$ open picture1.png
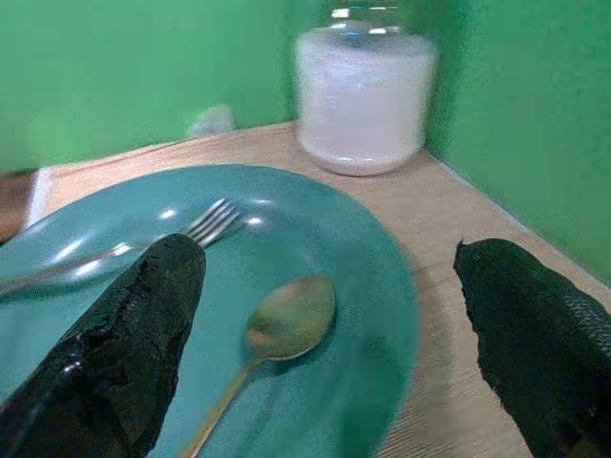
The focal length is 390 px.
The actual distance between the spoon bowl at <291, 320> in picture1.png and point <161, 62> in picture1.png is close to 10.1 inches.
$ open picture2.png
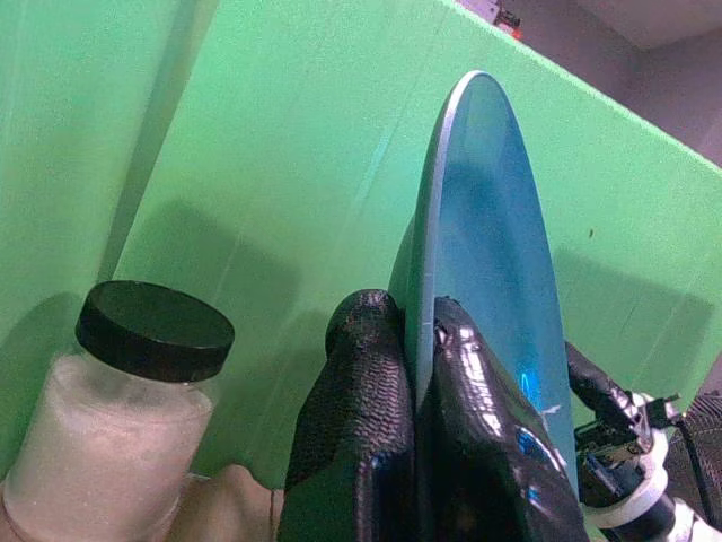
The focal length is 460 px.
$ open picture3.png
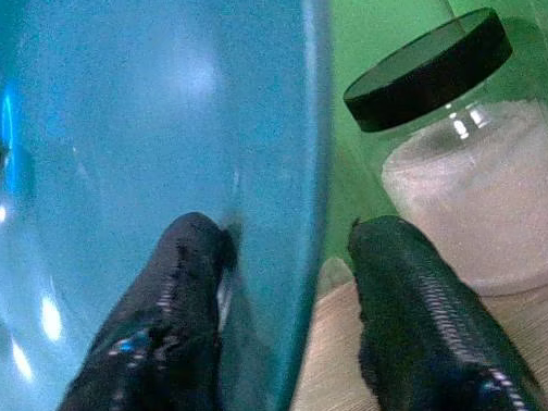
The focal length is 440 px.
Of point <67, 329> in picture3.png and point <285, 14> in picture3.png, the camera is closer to point <285, 14> in picture3.png.
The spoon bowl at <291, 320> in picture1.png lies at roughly 7.3 inches from the camera.
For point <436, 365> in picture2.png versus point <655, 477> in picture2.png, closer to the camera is point <436, 365> in picture2.png.
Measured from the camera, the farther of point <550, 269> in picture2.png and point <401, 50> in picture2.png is point <401, 50> in picture2.png.
